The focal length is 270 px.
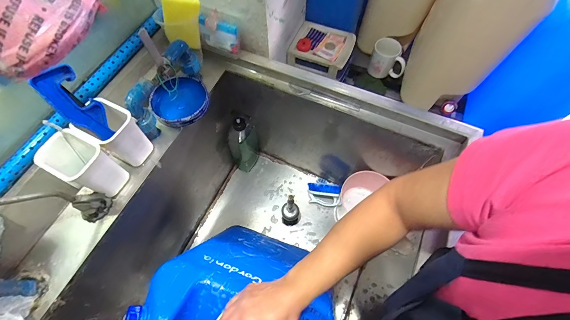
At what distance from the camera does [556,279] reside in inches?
6.90

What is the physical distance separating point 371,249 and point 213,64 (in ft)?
1.805

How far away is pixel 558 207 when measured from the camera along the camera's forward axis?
18.4 centimetres

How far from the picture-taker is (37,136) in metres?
0.458

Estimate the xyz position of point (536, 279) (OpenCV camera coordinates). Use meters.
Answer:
(0.170, 0.081, 0.186)

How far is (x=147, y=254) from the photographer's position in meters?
0.843

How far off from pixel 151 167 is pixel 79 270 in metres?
0.218

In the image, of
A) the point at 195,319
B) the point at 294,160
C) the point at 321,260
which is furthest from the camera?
the point at 294,160

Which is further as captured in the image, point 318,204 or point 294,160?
point 294,160

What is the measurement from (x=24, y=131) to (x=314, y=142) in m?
0.787

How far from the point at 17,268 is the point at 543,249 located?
70.5 centimetres

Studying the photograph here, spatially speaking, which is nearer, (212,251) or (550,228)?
(550,228)

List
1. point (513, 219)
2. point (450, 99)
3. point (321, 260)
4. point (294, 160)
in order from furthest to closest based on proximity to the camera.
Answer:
point (294, 160) > point (450, 99) > point (321, 260) > point (513, 219)

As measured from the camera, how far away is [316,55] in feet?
2.497

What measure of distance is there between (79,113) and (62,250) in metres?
0.244

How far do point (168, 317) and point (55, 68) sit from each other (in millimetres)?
413

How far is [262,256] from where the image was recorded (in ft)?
1.942

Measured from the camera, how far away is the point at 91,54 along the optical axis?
516 millimetres

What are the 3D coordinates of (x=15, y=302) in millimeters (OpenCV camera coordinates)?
(-399, 211, 389)

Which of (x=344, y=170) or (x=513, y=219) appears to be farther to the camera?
(x=344, y=170)

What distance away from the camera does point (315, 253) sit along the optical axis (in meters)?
0.398

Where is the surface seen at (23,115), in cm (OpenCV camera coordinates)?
(-46.5, -8.0, 46.7)

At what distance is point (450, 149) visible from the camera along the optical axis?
1.842 ft
